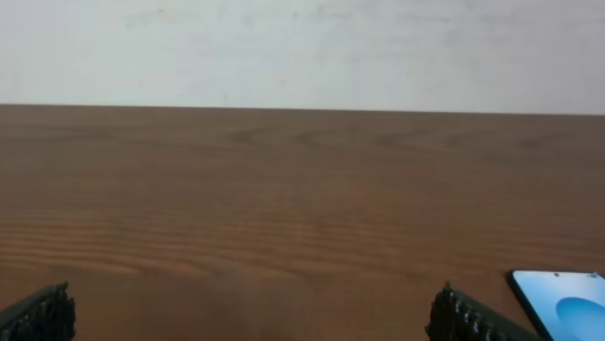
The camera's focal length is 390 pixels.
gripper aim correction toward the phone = 24 centimetres to the right and 15 centimetres down
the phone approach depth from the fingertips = 14 centimetres
